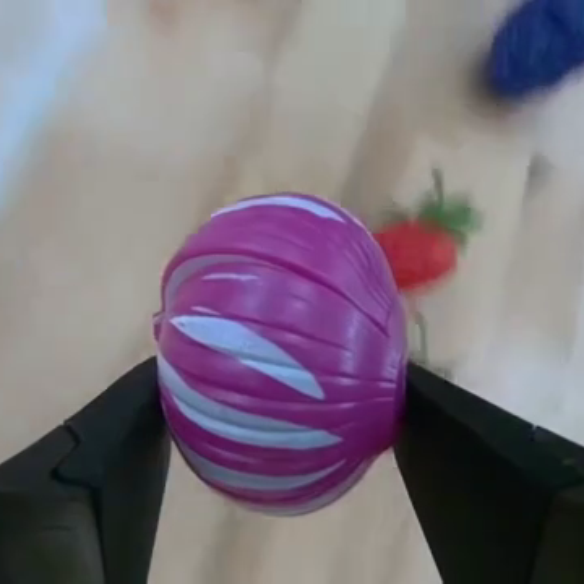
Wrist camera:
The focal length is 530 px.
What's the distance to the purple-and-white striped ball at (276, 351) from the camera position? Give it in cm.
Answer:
The purple-and-white striped ball at (276, 351) has a depth from the camera of 7.5 centimeters.
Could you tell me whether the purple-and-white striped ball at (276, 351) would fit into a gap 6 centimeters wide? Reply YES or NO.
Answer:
YES
